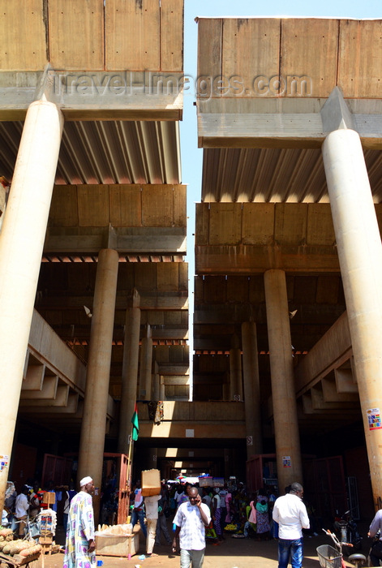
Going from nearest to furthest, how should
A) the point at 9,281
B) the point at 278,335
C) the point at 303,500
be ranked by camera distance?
1. the point at 9,281
2. the point at 303,500
3. the point at 278,335

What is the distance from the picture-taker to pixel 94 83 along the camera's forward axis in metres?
13.3

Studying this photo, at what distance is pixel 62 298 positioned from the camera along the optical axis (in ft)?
86.8

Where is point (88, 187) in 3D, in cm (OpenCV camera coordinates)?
(-464, -440, 2039)

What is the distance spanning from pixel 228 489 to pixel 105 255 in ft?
39.2

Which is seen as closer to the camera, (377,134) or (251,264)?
(377,134)

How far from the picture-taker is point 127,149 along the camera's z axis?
1641 centimetres

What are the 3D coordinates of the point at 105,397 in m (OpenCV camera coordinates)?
(-3.42, 4.54, 18.05)

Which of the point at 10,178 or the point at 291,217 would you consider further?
the point at 291,217

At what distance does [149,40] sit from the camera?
43.1 ft

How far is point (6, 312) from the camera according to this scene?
10.2 m

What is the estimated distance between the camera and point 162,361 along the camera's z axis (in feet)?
139

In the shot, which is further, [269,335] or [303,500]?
[269,335]

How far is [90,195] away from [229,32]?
9767 mm

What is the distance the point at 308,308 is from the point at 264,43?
17.4 m

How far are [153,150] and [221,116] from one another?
3656 mm

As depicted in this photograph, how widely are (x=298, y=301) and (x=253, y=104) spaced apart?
16080 millimetres

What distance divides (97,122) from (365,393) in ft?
38.1

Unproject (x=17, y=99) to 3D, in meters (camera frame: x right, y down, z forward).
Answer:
(-5.01, -5.32, 12.97)

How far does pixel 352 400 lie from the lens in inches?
617

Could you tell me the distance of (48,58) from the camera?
43.3 ft

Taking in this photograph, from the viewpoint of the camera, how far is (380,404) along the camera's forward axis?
32.8 ft

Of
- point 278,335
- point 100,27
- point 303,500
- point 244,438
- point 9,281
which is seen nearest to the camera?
point 9,281
